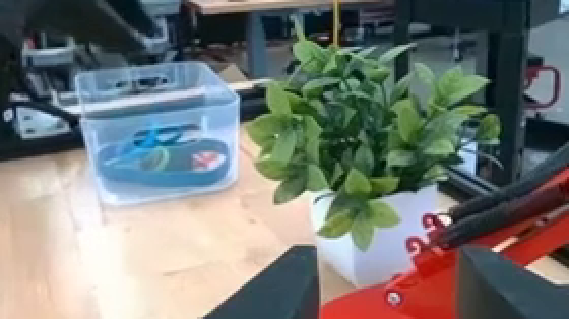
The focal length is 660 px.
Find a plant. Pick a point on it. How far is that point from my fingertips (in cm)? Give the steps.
Where the fingertips would meet: pixel (385, 270), depth ≈ 10.9 cm
Plant: pixel (360, 141), depth ≈ 38.8 cm
Ahead = object depth - fingertip depth = 38.8 - 10.9 = 27.9 cm
Right of the fingertips ≈ 1.3 cm
Down from the fingertips ≈ -2.8 cm
Total distance = √(ahead² + right² + down²) = √(27.9² + 1.3² + (-2.8)²) = 28.1 cm
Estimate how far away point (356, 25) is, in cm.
337.7
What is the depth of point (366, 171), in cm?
38.4
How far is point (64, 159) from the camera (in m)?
0.664
